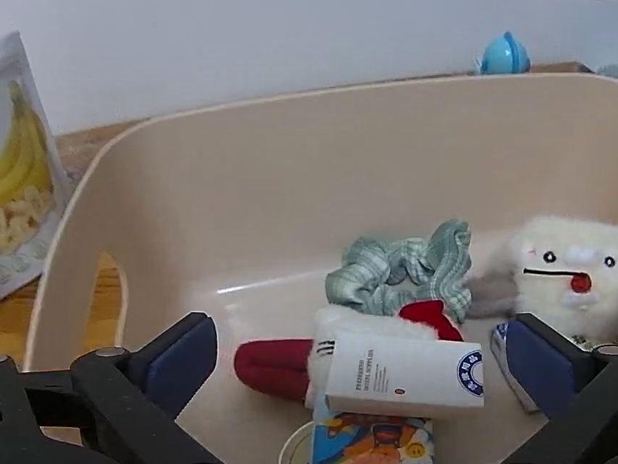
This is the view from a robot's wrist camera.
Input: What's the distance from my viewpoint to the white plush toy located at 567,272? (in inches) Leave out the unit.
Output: 9.5
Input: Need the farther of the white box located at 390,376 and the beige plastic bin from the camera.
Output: beige plastic bin
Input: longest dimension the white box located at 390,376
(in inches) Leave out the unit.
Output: 2.4
